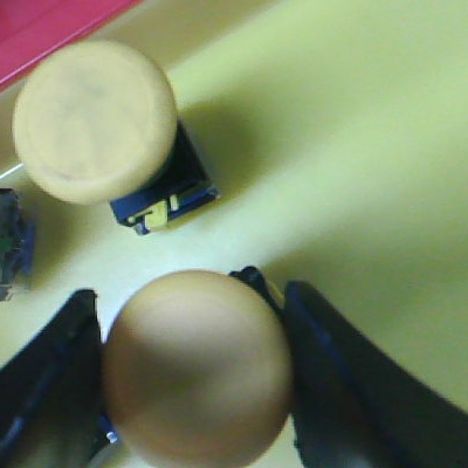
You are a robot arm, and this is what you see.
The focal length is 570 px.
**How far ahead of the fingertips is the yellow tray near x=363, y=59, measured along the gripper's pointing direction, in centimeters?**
10.2 centimetres

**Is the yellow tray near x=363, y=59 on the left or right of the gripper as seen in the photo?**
right

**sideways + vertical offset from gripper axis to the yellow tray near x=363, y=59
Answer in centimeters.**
right 5.6 centimetres; up 3.8 centimetres

